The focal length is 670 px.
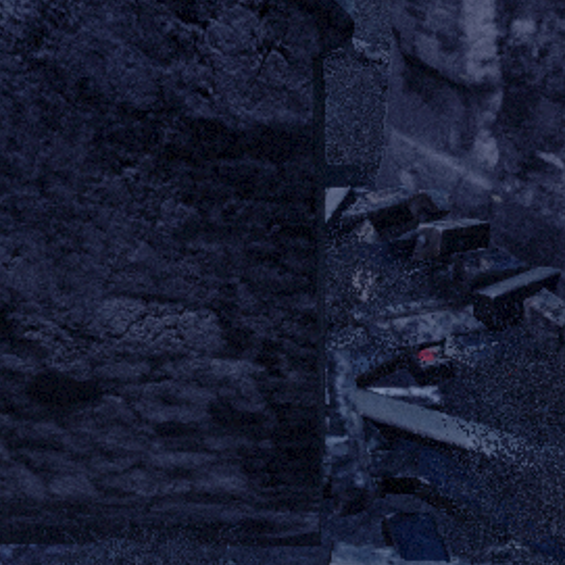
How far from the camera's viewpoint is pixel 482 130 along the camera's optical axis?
438 centimetres

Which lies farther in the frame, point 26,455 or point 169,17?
point 26,455

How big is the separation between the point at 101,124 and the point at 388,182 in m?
3.59

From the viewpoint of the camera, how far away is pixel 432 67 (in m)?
4.51

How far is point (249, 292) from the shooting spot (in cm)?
212

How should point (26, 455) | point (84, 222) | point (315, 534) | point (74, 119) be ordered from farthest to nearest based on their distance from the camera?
point (315, 534)
point (26, 455)
point (84, 222)
point (74, 119)

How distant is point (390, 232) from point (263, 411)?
2929mm

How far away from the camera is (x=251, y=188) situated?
76.3 inches

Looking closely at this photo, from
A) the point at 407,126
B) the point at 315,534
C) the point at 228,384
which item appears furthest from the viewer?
the point at 407,126

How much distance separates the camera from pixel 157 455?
2561 mm

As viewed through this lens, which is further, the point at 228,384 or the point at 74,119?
the point at 228,384

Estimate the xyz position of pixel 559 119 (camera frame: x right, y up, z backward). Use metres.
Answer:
(1.57, 0.88, -3.83)

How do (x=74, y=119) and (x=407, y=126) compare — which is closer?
(x=74, y=119)

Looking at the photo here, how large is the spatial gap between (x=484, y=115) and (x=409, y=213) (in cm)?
89

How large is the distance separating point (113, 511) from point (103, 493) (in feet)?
0.43

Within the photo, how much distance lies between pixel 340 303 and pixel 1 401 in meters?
2.06

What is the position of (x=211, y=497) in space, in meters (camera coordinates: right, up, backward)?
(-0.29, -0.90, -2.69)

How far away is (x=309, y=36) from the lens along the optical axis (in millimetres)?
1715

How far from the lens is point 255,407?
94.3 inches

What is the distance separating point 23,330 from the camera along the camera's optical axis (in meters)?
2.25

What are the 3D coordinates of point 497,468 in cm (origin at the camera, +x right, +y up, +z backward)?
(102, -88, -297)

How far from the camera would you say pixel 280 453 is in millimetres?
2525

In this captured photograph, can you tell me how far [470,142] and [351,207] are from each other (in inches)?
34.5
